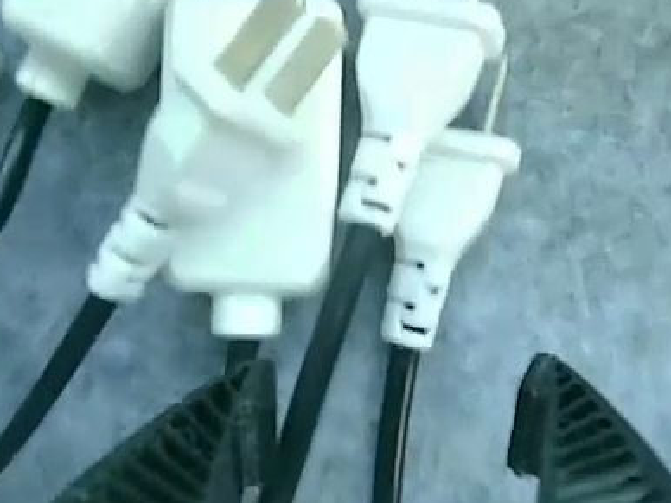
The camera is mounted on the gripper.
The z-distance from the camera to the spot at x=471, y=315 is 15 cm.
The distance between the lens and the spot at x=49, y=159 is 15 cm.
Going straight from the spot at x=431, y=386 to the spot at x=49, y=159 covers 9 cm.
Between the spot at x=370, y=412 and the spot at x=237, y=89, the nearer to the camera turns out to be the spot at x=237, y=89.
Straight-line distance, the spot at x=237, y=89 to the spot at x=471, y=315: 6 cm.
